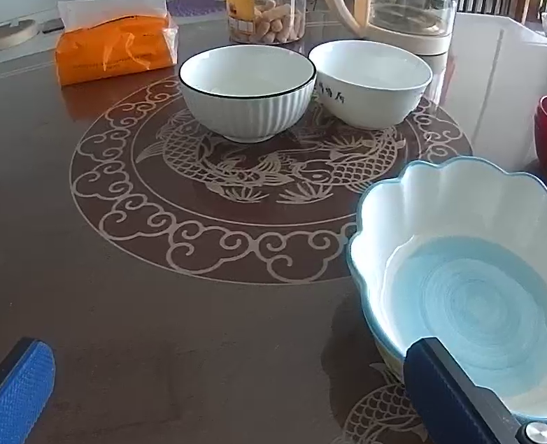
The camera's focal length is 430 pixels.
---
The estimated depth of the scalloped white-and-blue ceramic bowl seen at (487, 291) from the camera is 0.242 metres.
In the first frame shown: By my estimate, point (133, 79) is 0.466 metres from the camera.
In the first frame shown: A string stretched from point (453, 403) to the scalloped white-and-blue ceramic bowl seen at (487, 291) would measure 0.180 metres.
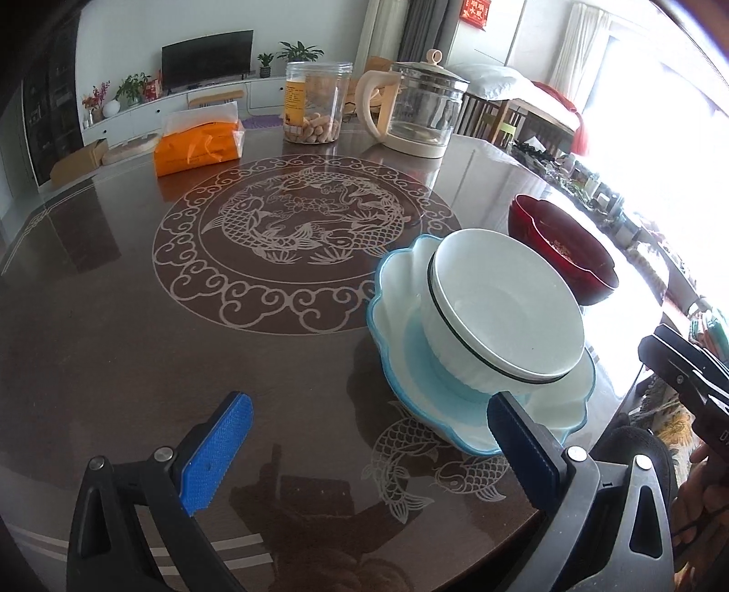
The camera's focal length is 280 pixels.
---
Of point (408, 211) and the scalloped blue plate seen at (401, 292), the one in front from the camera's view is the scalloped blue plate seen at (401, 292).
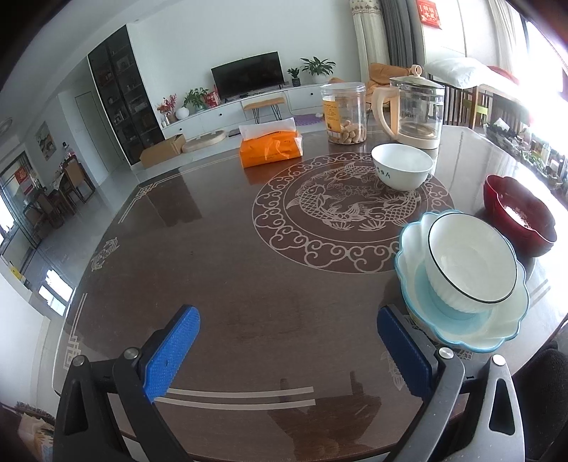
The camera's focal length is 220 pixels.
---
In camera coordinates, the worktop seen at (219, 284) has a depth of 0.281 metres.
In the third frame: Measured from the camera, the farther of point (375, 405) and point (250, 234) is point (250, 234).
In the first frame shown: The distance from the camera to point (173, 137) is 0.373 metres.
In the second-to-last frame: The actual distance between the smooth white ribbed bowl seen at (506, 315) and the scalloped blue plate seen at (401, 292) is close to 0.076 metres.
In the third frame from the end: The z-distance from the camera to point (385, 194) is 0.244 metres.
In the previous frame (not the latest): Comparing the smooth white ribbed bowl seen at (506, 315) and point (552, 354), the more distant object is the smooth white ribbed bowl seen at (506, 315).
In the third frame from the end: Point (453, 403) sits 0.087 metres from the camera.
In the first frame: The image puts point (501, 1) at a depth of 1.892 metres.
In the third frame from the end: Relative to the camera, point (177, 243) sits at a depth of 0.279 metres.
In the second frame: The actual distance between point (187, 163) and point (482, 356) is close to 0.453 metres.
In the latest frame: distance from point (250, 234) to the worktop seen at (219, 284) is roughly 0.094 metres
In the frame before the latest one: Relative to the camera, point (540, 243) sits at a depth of 0.251 metres.
